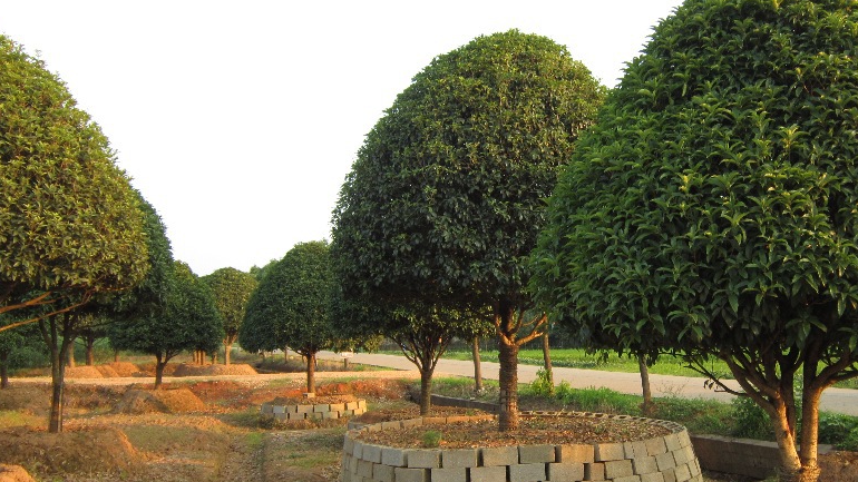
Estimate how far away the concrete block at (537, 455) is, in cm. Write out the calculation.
Endpoints: (519, 454), (555, 453)
Real size ≈ 37.7 cm
Apparent size = √((555 - 519)² + (454 - 453)²) = 36 px
Focal length ≈ 820 px
Depth = focal length × real size / apparent size = 820 × 37.7 / 36 = 858.7 cm
